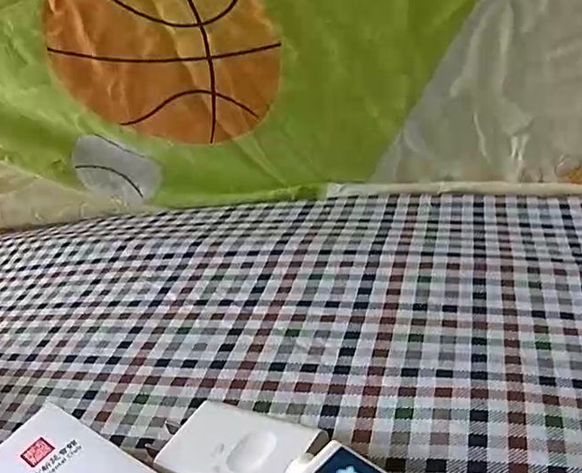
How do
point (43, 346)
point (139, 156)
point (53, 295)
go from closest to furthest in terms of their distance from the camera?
point (43, 346) < point (53, 295) < point (139, 156)

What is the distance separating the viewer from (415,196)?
0.36 meters

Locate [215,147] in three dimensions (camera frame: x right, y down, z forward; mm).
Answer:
(-51, -62, 372)

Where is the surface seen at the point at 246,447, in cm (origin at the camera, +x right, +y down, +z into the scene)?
(-1.5, 6.4, 16.1)

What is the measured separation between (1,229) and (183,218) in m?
0.18

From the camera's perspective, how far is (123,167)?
1.296 feet

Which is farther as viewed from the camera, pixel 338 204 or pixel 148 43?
pixel 338 204

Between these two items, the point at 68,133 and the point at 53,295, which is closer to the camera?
the point at 53,295

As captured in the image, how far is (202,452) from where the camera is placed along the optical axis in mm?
161

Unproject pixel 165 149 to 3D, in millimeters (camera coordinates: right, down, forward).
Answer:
(-87, -63, 378)

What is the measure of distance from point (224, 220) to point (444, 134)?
0.506 ft

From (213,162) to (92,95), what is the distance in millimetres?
98

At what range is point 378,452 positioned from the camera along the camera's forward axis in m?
0.18

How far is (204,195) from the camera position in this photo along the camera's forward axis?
0.40 metres

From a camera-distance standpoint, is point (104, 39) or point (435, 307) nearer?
point (435, 307)

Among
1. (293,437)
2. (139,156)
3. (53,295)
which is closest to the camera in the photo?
(293,437)

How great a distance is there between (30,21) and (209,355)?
0.26m

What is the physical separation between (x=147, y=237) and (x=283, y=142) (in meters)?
0.11

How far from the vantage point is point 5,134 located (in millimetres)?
387

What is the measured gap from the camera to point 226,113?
0.35 meters

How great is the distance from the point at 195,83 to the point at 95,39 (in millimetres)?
74

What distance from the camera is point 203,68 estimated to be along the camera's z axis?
337 mm

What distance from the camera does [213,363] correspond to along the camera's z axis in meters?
0.24
